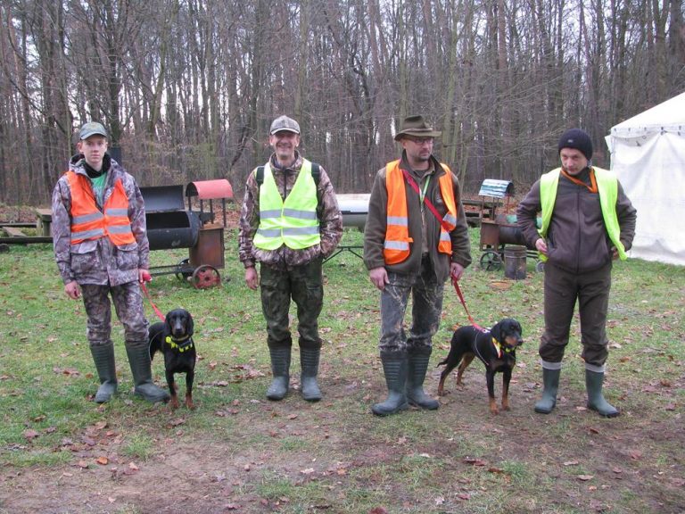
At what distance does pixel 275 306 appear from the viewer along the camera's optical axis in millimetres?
4793

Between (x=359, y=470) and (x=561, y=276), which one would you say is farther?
(x=561, y=276)

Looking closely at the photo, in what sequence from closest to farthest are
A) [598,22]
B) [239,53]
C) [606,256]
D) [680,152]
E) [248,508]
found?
[248,508], [606,256], [680,152], [239,53], [598,22]

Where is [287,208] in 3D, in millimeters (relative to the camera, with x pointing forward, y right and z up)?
(4637, -403, 357)

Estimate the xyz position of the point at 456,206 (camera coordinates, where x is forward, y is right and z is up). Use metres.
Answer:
(4.51, 0.81, 0.36)

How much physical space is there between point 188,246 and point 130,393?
14.9ft

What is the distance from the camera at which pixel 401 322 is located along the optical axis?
4.48 meters

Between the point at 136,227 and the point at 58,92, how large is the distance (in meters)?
17.6

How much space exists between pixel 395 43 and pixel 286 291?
2154cm

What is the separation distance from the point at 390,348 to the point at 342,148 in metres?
21.8

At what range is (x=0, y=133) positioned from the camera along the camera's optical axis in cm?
2180

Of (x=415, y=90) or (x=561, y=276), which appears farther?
(x=415, y=90)

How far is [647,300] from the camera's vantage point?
8633 millimetres

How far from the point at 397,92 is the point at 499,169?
21.4ft

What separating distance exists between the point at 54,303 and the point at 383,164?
1818cm

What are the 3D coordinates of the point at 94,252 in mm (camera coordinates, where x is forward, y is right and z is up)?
(4562, -1787, 35)

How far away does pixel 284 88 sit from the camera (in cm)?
2248

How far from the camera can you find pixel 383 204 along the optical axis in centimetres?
439

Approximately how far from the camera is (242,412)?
4.71 meters

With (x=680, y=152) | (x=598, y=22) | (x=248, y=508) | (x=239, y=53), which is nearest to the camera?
(x=248, y=508)

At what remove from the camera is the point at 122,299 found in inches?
186

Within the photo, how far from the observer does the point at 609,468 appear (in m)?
3.77

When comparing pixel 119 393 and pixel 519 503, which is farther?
pixel 119 393
